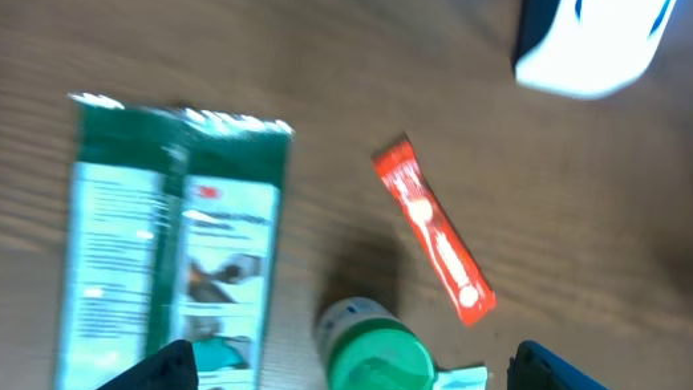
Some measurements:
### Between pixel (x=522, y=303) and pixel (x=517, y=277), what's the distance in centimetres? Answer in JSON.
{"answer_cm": 2.3}

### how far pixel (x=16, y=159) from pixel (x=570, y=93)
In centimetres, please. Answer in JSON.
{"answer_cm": 42.7}

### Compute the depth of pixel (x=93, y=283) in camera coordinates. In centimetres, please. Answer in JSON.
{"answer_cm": 29.0}

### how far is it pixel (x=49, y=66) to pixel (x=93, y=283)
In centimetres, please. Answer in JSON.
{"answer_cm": 14.9}

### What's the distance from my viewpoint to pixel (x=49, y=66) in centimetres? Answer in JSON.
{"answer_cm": 29.4}

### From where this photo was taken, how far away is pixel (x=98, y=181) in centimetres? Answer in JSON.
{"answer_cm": 29.0}

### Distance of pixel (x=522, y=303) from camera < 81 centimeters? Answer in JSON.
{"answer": true}

